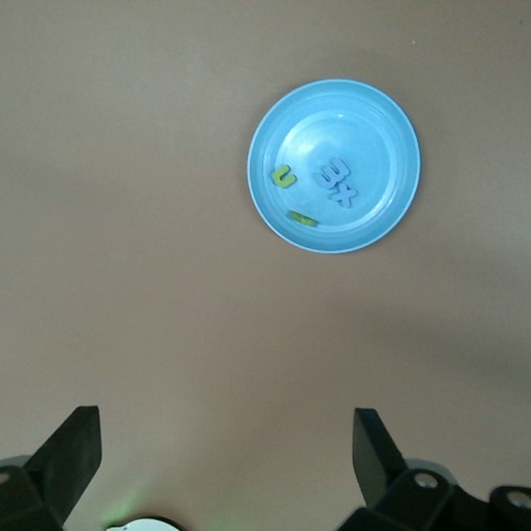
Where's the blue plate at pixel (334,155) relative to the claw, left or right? Right.
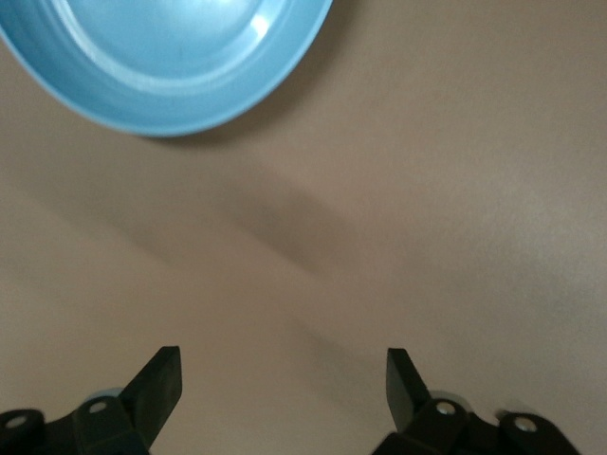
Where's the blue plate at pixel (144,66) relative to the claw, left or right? Left.
